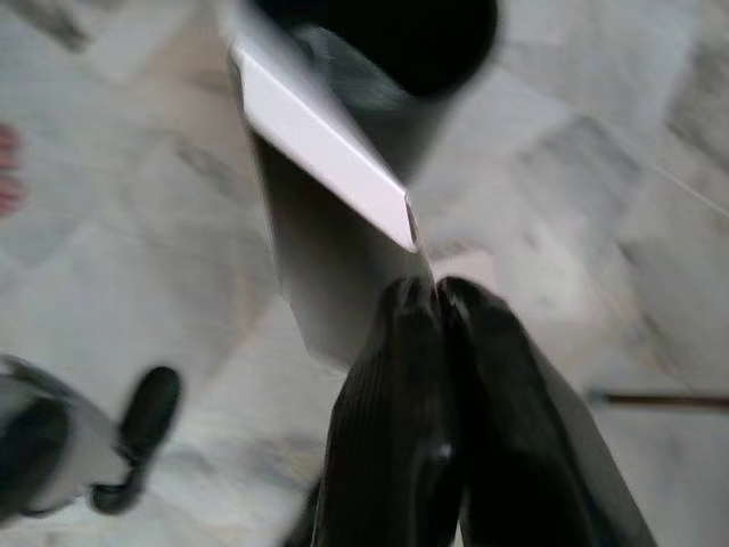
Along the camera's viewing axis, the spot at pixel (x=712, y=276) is 80 cm out.
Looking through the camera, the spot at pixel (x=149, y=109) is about 81 cm away.
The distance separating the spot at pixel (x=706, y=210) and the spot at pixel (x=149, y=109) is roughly 99 cm.
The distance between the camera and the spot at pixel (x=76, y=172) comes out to 79 cm.
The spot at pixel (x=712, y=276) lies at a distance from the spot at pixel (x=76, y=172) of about 111 cm.
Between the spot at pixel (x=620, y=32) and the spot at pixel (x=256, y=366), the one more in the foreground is the spot at pixel (x=256, y=366).
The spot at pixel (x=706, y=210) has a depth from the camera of 81 cm.
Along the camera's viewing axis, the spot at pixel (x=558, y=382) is 6 cm out.
